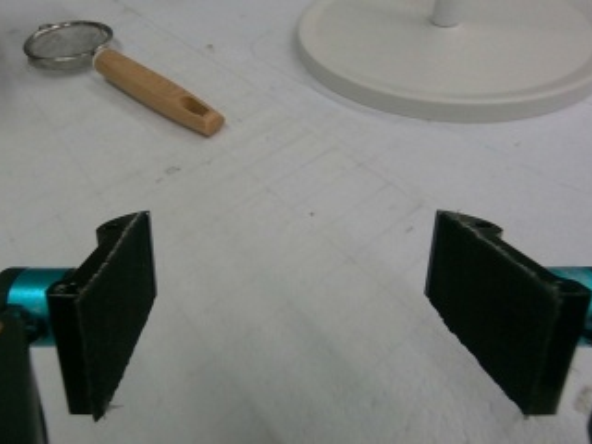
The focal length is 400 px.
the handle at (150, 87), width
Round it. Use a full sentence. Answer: Edge to edge, the handle at (150, 87) spans 2 centimeters.
